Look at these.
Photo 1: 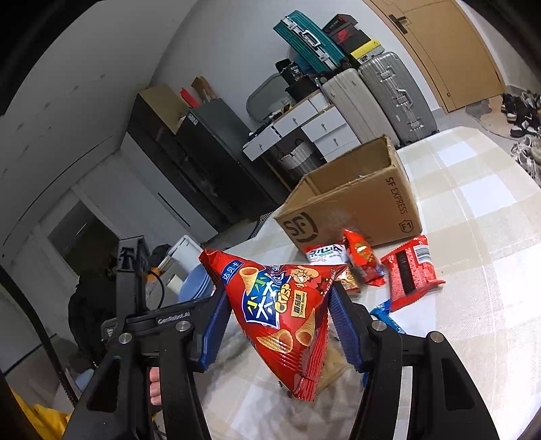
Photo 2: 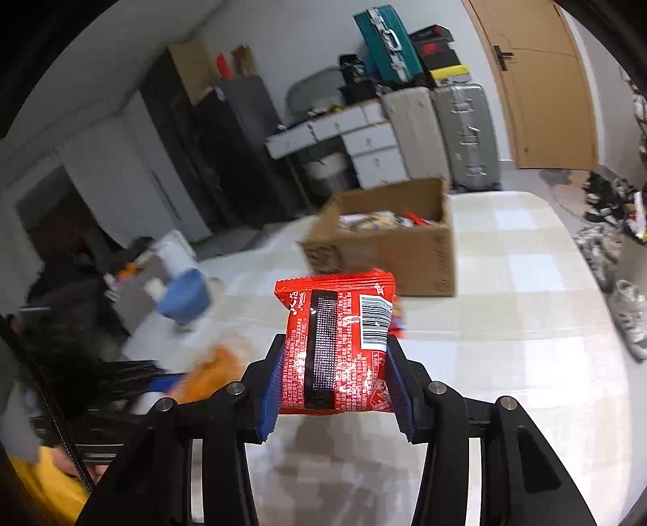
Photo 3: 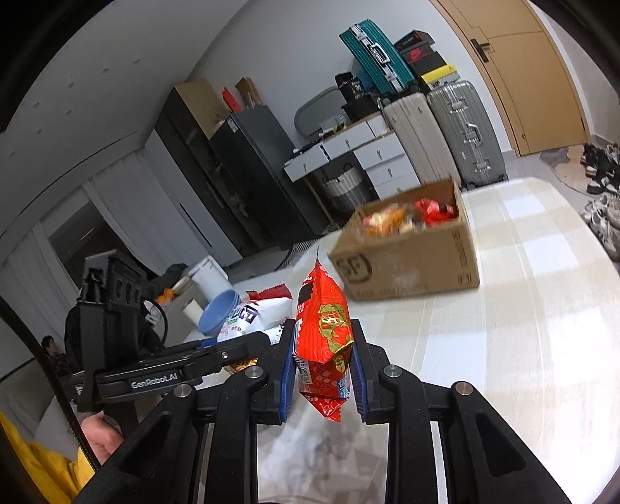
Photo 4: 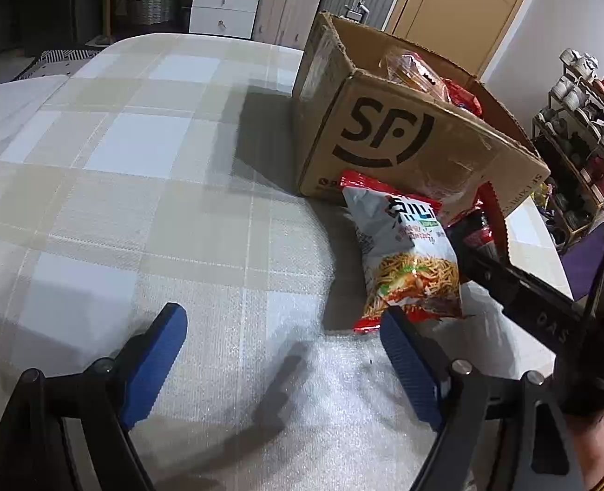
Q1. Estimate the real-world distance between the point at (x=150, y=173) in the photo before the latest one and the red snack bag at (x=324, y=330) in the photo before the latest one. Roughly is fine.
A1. 3878 millimetres or so.

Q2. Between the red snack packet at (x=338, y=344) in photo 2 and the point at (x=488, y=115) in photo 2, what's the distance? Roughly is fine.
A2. Close to 1641 millimetres.

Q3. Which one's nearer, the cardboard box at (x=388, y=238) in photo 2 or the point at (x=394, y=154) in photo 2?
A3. The cardboard box at (x=388, y=238) in photo 2 is the nearer one.

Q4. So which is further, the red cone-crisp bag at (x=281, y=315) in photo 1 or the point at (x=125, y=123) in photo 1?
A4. That would be the point at (x=125, y=123) in photo 1.

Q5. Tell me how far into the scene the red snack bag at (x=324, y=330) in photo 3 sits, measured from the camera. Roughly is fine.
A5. That's 104 millimetres.

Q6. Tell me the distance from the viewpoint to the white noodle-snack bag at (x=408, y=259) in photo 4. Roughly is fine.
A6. Approximately 138 millimetres.

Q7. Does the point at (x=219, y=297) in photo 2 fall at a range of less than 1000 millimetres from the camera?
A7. yes

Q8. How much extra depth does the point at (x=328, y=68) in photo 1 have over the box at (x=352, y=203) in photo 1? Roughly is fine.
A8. Roughly 903 millimetres farther from the camera.

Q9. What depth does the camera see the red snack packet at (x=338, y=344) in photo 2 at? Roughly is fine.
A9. Roughly 107 millimetres from the viewpoint.

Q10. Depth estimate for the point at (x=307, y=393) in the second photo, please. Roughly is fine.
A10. About 100 millimetres.

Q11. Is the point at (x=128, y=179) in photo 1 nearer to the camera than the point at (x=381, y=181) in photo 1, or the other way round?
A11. The point at (x=381, y=181) in photo 1, by the look of it.

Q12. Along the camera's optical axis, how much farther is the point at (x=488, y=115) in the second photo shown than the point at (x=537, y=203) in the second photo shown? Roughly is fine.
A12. 670 millimetres, approximately.

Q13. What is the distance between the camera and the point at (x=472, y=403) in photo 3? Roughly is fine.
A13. About 55 millimetres.

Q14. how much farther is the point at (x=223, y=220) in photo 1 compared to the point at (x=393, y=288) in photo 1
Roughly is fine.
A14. 2692 millimetres more distance.

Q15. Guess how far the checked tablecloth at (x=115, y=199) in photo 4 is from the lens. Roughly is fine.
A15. Roughly 145 millimetres.

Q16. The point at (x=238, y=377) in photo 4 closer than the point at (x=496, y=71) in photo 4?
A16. yes

